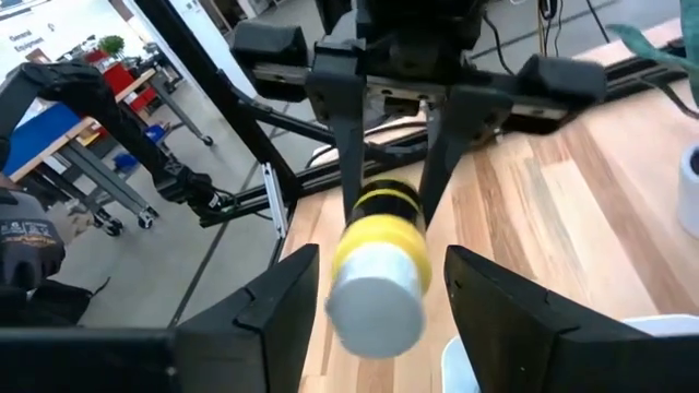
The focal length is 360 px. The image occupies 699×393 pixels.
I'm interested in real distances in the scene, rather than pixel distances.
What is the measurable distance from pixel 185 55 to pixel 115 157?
358.2 centimetres

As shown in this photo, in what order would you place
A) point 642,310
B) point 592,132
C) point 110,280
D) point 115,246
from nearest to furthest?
point 642,310
point 592,132
point 110,280
point 115,246

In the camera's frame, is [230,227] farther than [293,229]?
Yes

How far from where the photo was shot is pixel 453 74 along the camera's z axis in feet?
0.582

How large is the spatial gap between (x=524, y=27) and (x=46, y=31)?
5093mm

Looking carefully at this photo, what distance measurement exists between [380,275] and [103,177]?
11.791ft

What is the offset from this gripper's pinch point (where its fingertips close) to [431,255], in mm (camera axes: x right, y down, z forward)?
(104, 61, 386)

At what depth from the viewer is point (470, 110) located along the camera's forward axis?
16.7 cm

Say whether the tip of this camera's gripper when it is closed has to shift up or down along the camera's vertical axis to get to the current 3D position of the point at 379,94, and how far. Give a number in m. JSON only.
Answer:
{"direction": "up", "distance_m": 0.077}

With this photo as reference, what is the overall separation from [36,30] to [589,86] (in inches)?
223.79

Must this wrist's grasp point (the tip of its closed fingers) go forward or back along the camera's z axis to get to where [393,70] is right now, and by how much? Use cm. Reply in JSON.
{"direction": "forward", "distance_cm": 7.2}

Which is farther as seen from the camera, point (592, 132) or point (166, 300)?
point (166, 300)

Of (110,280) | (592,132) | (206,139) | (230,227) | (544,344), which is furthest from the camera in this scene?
(206,139)

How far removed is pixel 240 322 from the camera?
61 millimetres

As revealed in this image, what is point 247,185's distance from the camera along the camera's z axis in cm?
293.1

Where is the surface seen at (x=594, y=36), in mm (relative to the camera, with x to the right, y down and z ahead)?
(1576, -1046, 2262)

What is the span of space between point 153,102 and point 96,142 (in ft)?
3.860

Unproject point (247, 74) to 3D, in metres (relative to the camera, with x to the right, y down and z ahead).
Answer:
(-0.058, -0.070, 0.199)

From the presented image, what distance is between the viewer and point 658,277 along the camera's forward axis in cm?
34.8

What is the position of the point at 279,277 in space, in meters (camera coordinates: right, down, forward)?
(-0.016, 0.018, 0.080)

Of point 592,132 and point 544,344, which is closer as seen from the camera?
point 544,344

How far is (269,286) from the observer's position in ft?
0.248

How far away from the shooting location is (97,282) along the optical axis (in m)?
2.892

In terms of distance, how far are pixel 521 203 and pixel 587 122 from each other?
0.597 feet

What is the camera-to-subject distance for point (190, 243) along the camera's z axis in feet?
8.665

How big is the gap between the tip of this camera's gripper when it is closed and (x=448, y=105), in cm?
9.4

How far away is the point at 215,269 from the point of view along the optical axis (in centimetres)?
224.5
